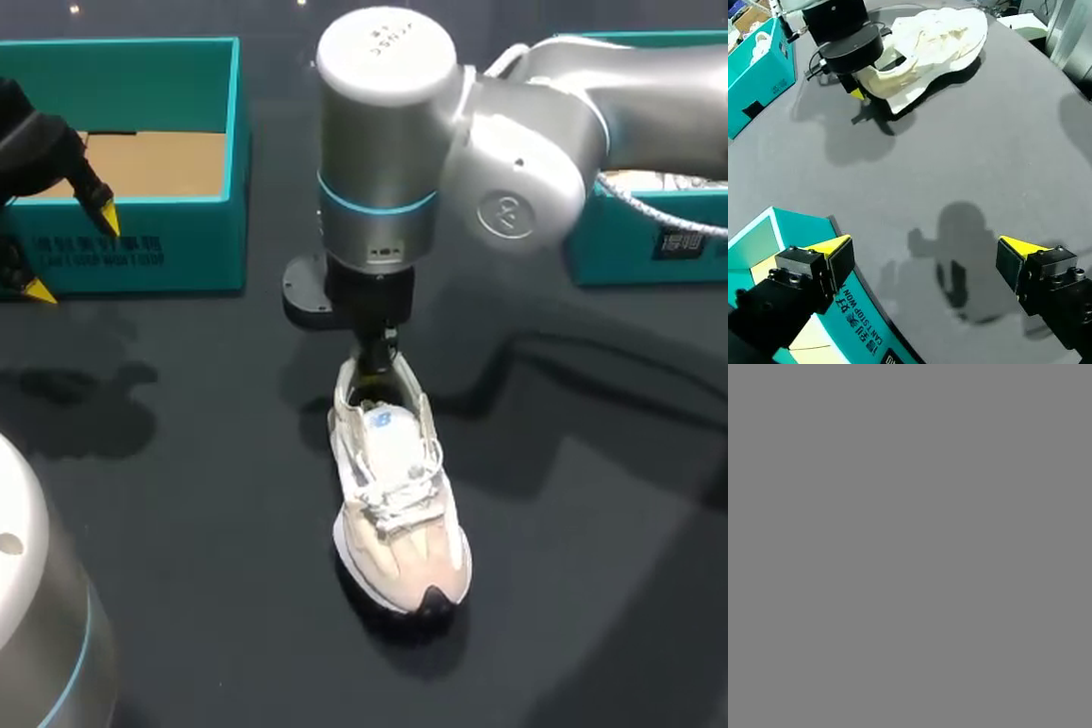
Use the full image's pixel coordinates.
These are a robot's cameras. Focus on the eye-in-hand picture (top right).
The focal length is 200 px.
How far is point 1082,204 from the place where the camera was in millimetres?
263

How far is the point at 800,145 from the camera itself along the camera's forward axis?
1.255ft

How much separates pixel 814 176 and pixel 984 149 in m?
0.319

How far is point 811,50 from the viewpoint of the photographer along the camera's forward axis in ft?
1.575

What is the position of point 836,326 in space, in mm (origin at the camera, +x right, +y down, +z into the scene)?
(-90, 165, 172)

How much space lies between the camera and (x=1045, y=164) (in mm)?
293

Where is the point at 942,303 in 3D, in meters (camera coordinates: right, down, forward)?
(0.045, 0.192, 0.270)

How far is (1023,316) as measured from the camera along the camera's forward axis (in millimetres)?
239

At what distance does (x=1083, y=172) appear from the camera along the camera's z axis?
0.274 m

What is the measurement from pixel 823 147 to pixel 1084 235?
526 mm

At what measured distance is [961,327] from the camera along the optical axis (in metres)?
0.254

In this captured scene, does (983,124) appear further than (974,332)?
Yes

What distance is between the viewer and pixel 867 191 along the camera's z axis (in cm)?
33.3

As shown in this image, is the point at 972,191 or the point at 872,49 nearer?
the point at 872,49

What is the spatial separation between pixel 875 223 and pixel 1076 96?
50.9cm

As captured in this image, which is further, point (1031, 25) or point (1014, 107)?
point (1031, 25)

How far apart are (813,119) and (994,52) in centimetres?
44.8
